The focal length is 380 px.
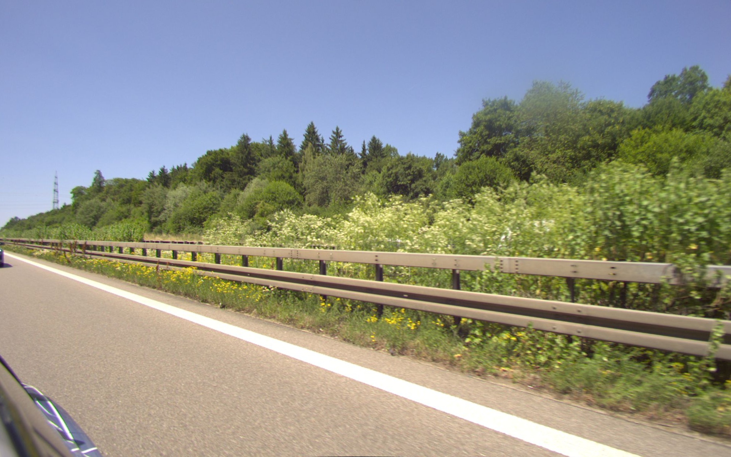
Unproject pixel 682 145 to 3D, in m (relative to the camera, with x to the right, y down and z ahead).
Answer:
(22.81, -5.64, 26.86)

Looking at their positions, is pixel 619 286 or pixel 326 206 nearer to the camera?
pixel 619 286

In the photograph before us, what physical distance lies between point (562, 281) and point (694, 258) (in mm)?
1315

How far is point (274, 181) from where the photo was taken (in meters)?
69.8

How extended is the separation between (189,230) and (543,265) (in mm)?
81305

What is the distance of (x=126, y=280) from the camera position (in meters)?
11.6

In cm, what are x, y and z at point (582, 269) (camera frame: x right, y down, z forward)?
(223, 41, 381)

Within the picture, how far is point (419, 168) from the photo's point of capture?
53.0 meters

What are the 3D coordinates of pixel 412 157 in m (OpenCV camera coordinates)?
(7.60, -9.73, 54.34)

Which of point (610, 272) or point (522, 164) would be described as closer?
point (610, 272)

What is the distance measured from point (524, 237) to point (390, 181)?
4791 centimetres

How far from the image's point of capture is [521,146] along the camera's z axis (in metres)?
41.4

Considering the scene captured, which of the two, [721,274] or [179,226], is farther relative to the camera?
[179,226]

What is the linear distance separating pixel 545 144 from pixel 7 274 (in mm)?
41394

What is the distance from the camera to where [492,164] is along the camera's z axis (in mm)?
35014

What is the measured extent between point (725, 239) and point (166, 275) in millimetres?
11356

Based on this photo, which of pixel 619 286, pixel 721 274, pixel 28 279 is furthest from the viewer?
pixel 28 279

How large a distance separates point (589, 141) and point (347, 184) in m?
34.9

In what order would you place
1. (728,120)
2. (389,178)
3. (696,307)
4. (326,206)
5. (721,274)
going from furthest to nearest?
(326,206) > (389,178) > (728,120) > (696,307) > (721,274)

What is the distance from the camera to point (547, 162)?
37.3m

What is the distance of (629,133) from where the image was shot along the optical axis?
3381 cm

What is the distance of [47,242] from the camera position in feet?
80.5

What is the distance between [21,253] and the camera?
92.7 ft
